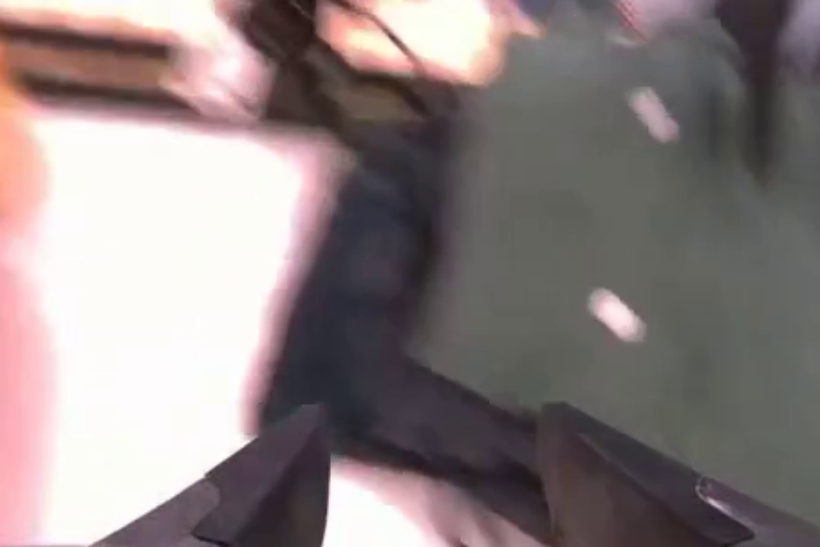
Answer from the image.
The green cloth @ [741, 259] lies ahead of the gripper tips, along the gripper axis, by 150 mm.
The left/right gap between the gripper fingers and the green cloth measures 146 mm right.
